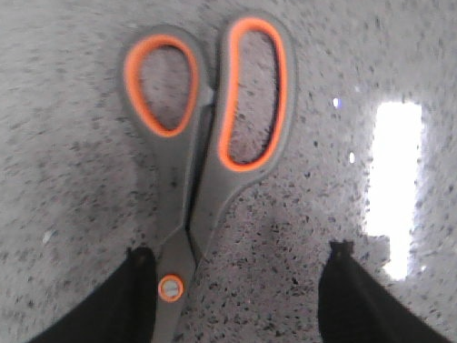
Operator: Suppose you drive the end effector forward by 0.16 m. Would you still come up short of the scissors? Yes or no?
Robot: No
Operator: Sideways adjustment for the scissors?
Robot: 0.016 m to the left
